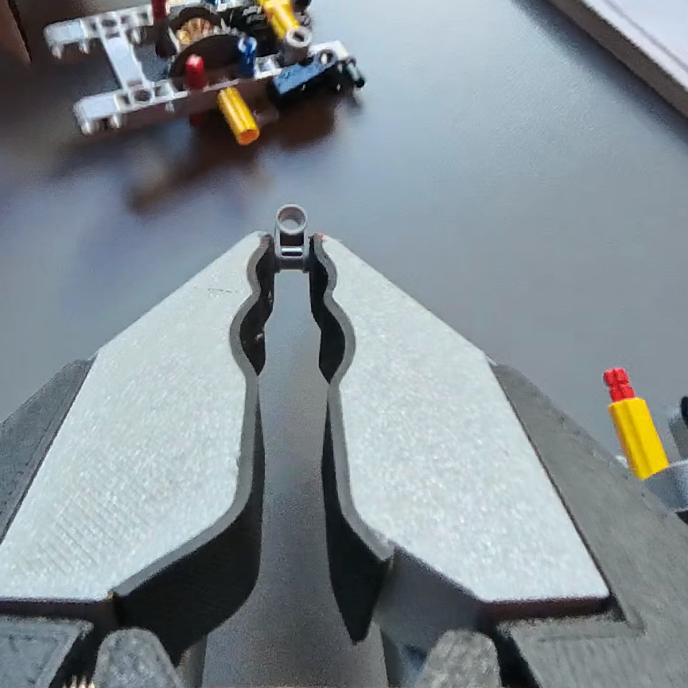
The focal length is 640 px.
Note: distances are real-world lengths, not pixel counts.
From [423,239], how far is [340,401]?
100 millimetres

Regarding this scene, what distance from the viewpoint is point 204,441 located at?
0.082 m

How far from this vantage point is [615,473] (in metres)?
0.082

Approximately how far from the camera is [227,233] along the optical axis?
18.4cm

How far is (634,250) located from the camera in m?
0.177

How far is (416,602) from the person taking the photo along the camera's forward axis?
7.1cm

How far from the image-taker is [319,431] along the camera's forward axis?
164mm

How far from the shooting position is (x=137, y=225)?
0.186 meters

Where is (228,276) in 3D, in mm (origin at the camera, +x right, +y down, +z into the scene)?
(-21, -13, 114)

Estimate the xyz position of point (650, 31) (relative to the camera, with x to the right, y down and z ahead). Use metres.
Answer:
(0.091, -0.094, 0.194)

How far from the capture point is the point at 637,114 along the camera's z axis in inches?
7.56

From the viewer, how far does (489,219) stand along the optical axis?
0.182 metres

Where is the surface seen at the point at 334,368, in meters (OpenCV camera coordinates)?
(-0.002, 0.004, 0.115)
